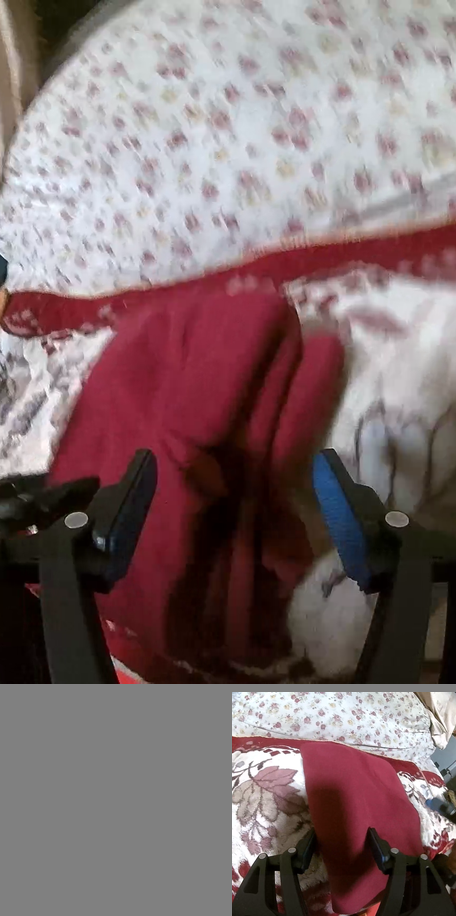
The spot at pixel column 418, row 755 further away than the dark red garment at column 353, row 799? yes
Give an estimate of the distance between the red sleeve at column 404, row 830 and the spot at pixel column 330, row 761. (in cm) 15 centimeters
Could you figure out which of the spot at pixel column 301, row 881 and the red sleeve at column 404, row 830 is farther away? the red sleeve at column 404, row 830
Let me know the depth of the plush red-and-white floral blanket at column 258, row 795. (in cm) 13 centimeters
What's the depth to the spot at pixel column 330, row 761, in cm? 15 centimeters
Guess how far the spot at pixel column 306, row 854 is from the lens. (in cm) 7 centimeters
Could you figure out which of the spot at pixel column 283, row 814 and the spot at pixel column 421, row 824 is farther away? the spot at pixel column 421, row 824
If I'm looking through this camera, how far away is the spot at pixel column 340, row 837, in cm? 11 centimeters
